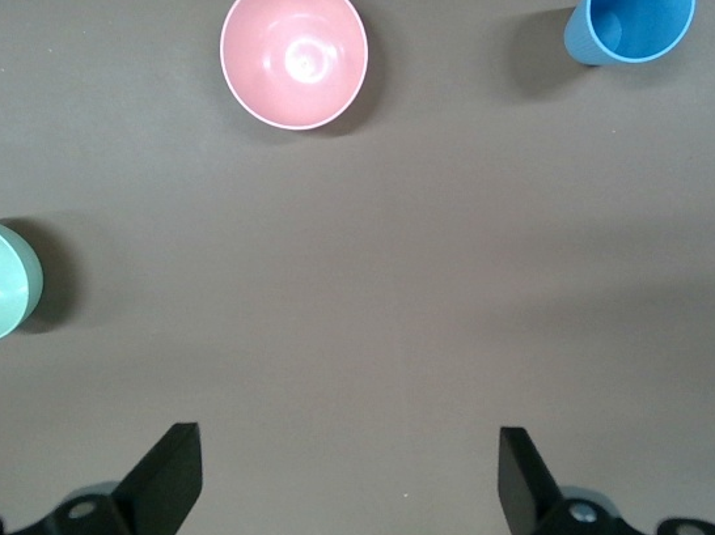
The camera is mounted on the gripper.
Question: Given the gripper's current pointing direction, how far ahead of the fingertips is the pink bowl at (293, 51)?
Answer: 36 cm

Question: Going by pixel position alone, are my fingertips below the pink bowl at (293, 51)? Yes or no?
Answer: yes

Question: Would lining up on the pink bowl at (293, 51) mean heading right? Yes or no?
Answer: no

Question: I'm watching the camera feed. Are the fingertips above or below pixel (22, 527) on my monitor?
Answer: above

